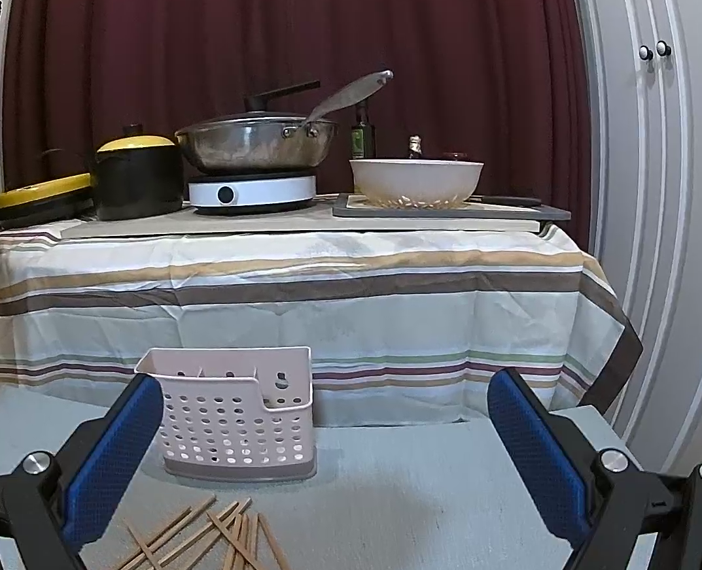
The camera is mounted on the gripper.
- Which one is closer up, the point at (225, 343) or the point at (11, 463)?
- The point at (11, 463).
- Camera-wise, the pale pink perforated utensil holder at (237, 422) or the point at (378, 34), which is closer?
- The pale pink perforated utensil holder at (237, 422).
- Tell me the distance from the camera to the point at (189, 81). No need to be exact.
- 950mm.
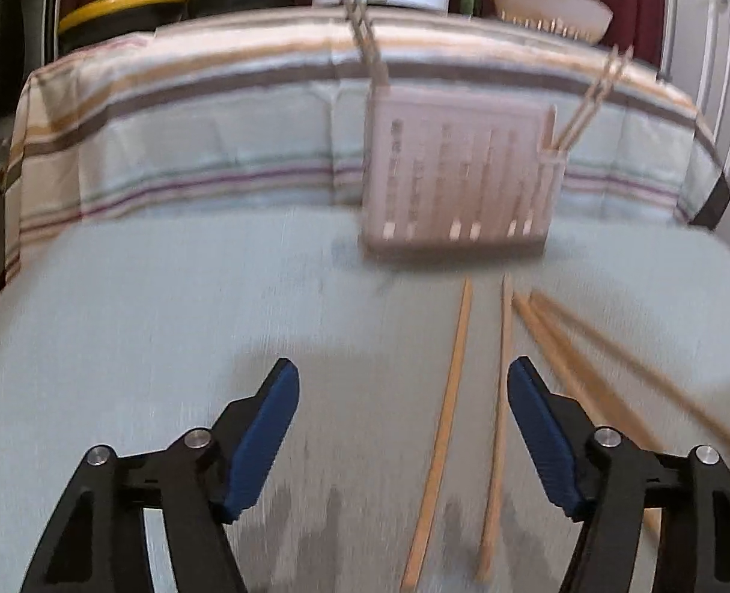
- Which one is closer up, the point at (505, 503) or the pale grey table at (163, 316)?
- The point at (505, 503).
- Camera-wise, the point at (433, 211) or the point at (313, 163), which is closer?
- The point at (433, 211).
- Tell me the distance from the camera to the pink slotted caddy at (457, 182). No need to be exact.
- 276mm.
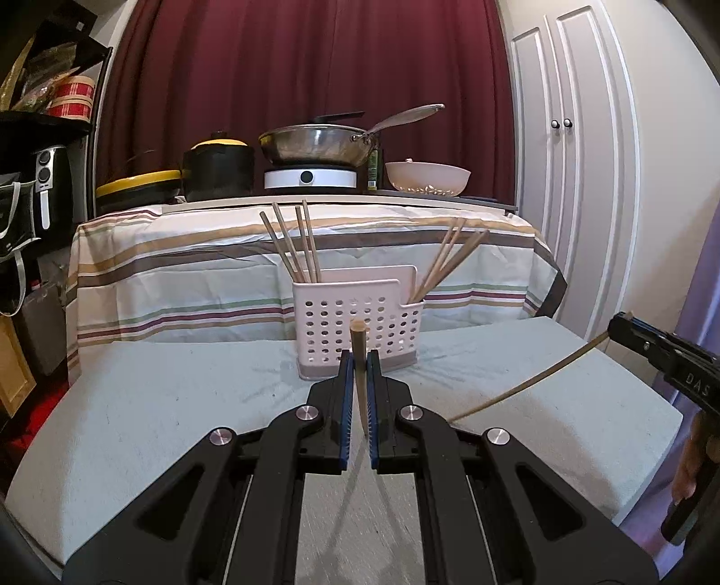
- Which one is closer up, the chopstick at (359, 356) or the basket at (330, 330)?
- The chopstick.
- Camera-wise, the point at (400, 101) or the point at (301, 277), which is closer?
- The point at (301, 277).
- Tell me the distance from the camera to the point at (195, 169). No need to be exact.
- 573mm.
